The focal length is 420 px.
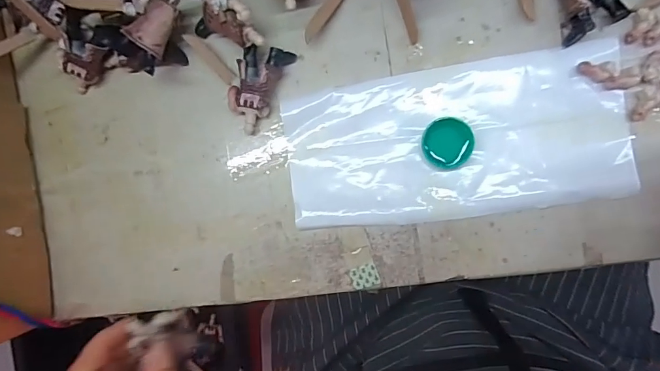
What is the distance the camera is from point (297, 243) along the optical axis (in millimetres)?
296

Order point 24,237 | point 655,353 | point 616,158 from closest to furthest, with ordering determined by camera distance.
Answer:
1. point 616,158
2. point 24,237
3. point 655,353

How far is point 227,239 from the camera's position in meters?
0.304

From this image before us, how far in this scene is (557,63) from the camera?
0.260 m

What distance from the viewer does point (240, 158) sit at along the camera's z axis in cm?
30.1

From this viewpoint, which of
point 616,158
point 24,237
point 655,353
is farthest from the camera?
point 655,353

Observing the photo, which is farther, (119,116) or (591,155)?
(119,116)

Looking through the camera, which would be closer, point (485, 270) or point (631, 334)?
point (485, 270)

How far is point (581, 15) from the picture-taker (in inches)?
9.67

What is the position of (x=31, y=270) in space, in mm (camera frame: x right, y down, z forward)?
(-216, 61, 303)

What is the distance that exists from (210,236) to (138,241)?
56mm

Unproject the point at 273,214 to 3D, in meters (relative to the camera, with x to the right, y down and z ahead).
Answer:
(-0.040, 0.021, 0.299)

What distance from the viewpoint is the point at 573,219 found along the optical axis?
26.3cm

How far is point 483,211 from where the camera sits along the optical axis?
0.272 metres

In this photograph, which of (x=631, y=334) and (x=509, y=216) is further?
(x=631, y=334)

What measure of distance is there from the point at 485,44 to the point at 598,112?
8.0 centimetres

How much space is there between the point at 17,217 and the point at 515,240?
34.6cm

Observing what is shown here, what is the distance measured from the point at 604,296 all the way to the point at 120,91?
18.17 inches

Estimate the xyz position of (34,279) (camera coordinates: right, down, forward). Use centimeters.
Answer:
(-21.6, 6.9, 30.6)

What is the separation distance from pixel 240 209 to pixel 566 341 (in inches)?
12.42

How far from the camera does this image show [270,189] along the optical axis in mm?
297

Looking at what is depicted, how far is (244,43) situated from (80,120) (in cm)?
14.8

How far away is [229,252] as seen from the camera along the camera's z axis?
0.304m
